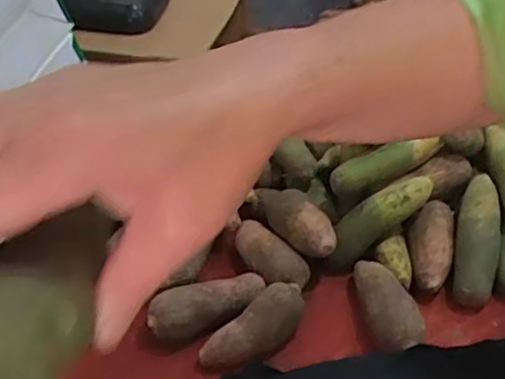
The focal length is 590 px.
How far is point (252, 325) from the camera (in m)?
0.757
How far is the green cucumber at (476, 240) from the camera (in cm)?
85.0
